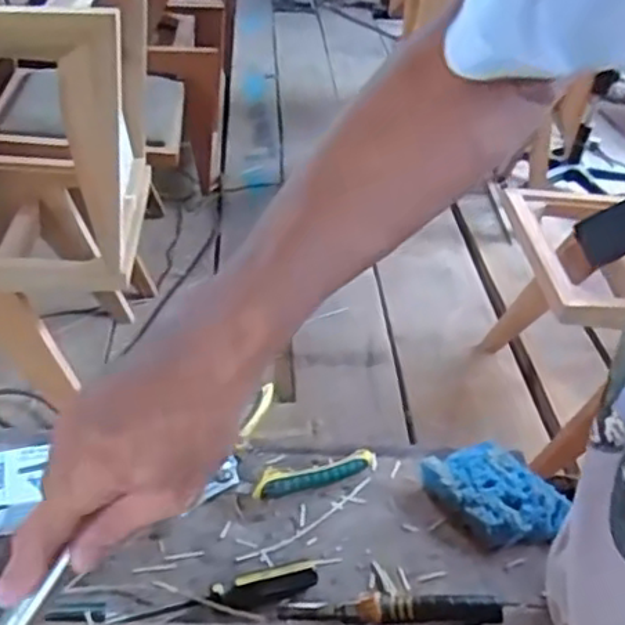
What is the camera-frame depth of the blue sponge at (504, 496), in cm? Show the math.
Edges: (448, 453), (547, 543)
True size across the view ~ 12.4 cm
Size in the image = sqrt((547 - 448)**2 + (543 - 453)**2) = 134 px
Focal length ~ 800 px
Depth = focal length * true size / size in the image = 800 * 12.4 / 134 = 74.0 cm
